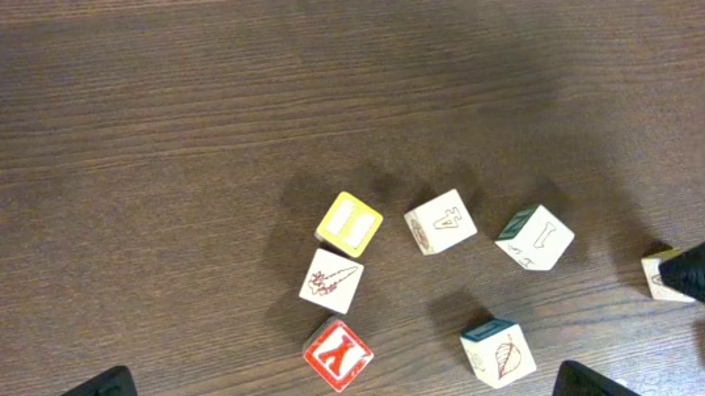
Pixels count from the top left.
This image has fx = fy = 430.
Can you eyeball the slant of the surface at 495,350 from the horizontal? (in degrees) roughly 1 deg
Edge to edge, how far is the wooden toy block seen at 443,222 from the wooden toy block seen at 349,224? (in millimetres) roughly 18 millimetres
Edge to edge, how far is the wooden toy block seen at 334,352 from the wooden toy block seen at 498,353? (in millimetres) roughly 60 millimetres
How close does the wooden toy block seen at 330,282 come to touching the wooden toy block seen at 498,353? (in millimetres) roughly 75 millimetres
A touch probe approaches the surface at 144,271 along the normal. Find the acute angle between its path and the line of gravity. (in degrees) roughly 0 deg
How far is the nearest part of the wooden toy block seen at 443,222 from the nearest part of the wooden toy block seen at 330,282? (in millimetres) roughly 40 millimetres
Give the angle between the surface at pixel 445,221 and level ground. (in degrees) roughly 1 deg
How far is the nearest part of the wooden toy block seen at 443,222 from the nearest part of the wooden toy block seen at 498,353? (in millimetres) roughly 55 millimetres
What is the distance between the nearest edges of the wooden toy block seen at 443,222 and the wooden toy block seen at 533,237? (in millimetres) roughly 22 millimetres
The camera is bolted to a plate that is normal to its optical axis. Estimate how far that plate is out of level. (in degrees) roughly 13 deg
